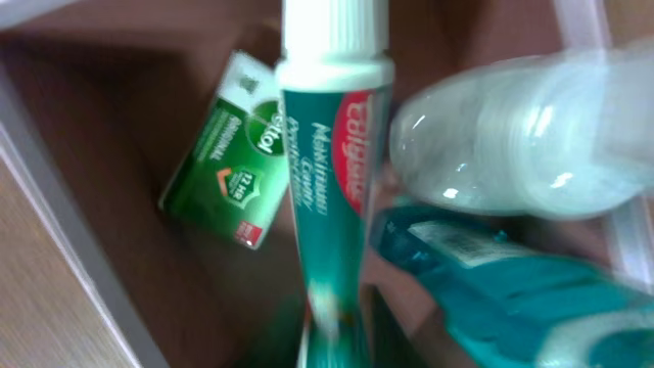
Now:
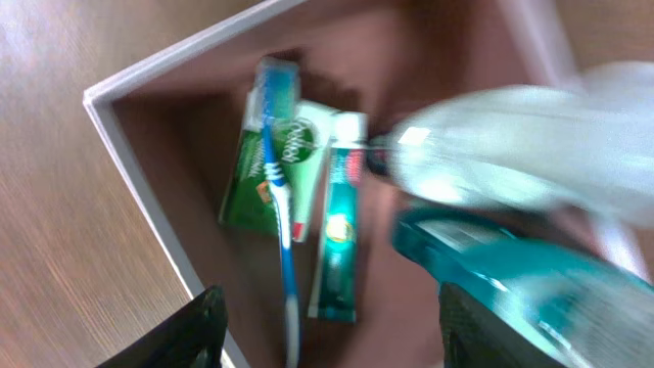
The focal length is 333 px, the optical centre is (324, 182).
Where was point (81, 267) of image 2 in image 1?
out of view
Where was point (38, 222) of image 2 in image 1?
out of view
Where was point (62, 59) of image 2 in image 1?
out of view
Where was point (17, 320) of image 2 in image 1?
out of view
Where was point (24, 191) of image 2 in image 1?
out of view
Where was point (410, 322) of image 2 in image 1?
hidden
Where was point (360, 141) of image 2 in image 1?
hidden
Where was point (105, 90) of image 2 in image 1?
out of view
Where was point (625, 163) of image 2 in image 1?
out of view
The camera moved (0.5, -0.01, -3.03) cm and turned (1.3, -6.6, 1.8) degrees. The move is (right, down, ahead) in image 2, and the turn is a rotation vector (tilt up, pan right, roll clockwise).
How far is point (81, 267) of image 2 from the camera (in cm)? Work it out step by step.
In image 1: out of view, so can't triangulate
Depth by eye ≈ 23.6 cm
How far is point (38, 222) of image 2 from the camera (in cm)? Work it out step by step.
In image 1: out of view, so can't triangulate
Depth by eye ≈ 23.2 cm
